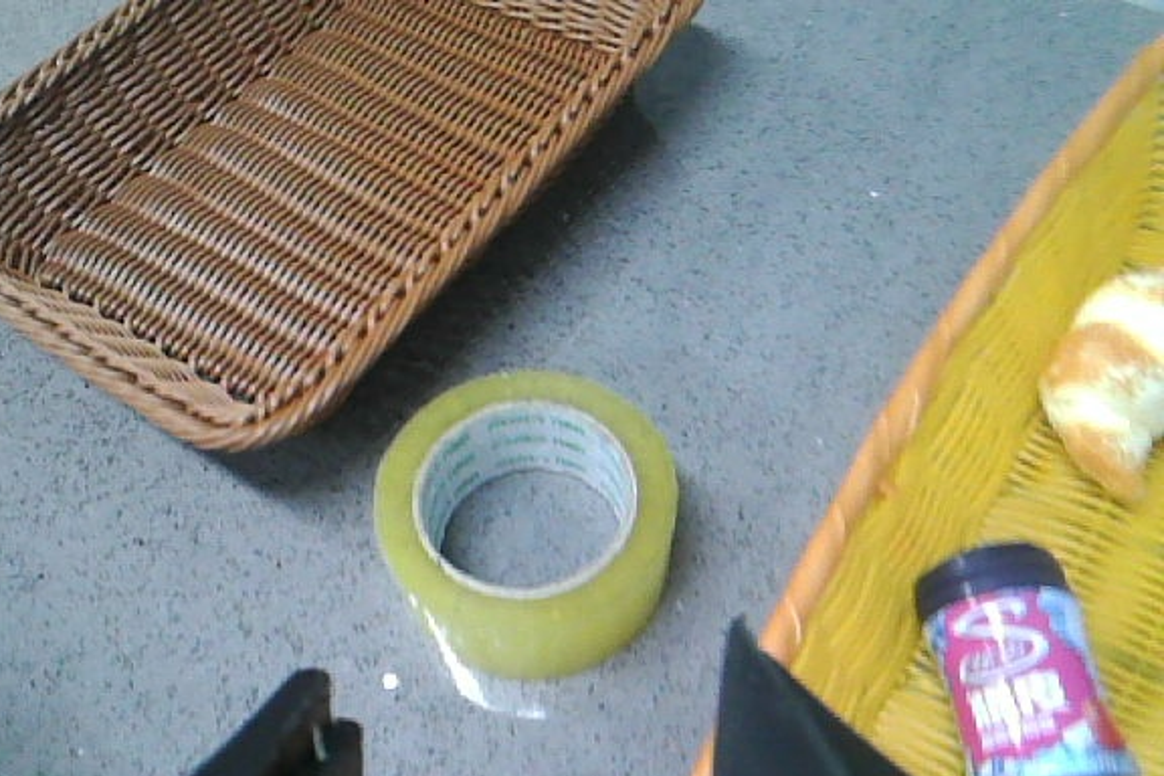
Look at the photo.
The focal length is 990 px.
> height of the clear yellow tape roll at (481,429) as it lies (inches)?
About 1.9 in.
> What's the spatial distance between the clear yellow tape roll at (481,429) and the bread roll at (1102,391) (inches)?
About 8.9 in.
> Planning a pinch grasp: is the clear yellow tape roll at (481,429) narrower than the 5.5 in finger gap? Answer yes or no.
Yes.
